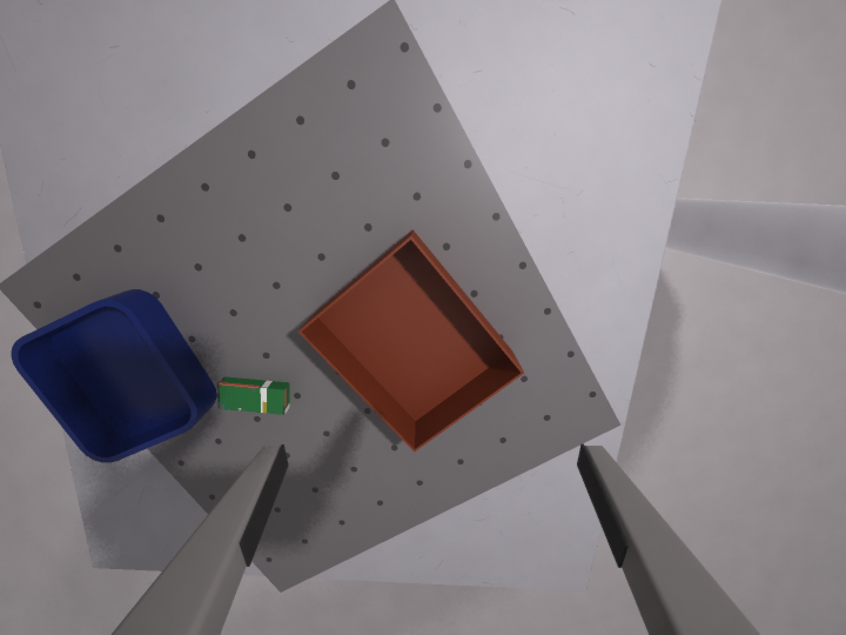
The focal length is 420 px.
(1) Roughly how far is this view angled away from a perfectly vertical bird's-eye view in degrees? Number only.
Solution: 17
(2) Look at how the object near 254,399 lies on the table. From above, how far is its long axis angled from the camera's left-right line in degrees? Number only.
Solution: 6
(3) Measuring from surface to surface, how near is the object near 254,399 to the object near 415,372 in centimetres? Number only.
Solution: 5.8
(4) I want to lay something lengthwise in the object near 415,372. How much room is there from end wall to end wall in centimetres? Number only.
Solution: 12.7
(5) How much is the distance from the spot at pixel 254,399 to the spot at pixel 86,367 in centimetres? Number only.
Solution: 14.6
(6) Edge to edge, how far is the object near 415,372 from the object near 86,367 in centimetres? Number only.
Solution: 10.8
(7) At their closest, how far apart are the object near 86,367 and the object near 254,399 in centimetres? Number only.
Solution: 0.9
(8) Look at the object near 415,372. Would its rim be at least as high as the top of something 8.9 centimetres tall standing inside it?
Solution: no
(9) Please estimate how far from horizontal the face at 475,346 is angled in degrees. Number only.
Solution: 0
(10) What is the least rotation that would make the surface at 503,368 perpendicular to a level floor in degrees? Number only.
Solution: 0
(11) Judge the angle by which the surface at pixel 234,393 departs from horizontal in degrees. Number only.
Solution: 0
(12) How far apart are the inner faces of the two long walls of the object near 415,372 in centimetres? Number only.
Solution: 10.3
